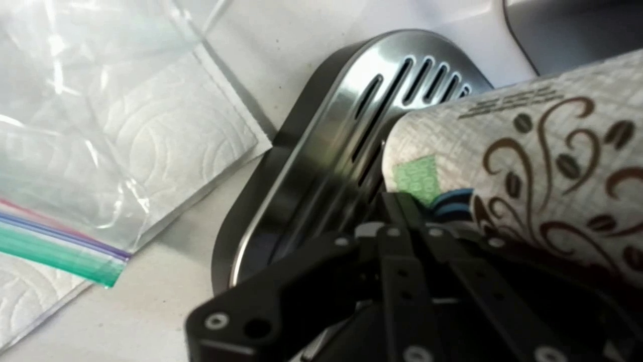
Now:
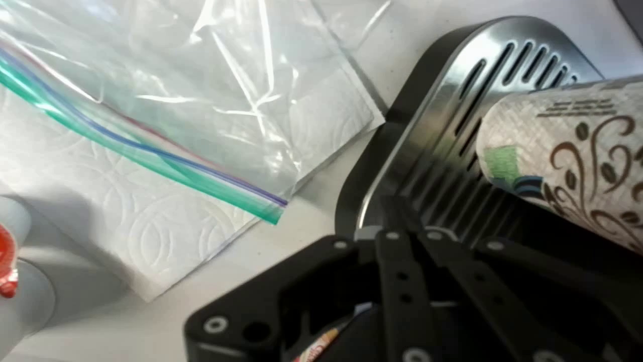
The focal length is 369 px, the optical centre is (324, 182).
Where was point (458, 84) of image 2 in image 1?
[352, 102]
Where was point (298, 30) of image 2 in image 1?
[151, 29]
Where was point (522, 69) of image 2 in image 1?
[423, 88]
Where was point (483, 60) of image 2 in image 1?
[380, 76]
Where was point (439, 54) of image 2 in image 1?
[331, 66]
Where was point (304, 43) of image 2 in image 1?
[160, 45]
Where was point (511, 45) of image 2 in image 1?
[410, 61]
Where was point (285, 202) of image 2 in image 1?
[128, 255]
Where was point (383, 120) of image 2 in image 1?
[269, 145]
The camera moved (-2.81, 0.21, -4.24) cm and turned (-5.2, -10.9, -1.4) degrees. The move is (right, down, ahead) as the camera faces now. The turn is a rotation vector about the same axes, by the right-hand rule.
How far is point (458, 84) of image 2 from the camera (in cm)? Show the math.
Same point in image 1: (352, 102)
Lens distortion: small
Without the rotation = (352, 102) rotated by (5.2, 10.9, 1.4) degrees = (429, 64)
Disparity in x = 429 - 458 = -29 px
Pixels from centre = 429 - 324 = 105 px
Depth = (focal length · move right - pixels from centre · move ahead) / disparity = (369 · (-2.81) - 105 · (-4.24)) / (-29) = (-1036.89 - (-445.2)) / (-29) = -591.69 / (-29) = 20.4 cm
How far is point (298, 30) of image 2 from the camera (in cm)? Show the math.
Same point in image 1: (151, 29)
Lens distortion: small
Without the rotation = (151, 29) rotated by (5.2, 10.9, 1.4) degrees = (229, -3)
Disparity in x = 229 - 298 = -69 px
Pixels from centre = 229 - 324 = -95 px
Depth = (focal length · move right - pixels from centre · move ahead) / disparity = (369 · (-2.81) - (-95) · (-4.24)) / (-69) = (-1036.89 - 402.8) / (-69) = -1439.69 / (-69) = 20.9 cm
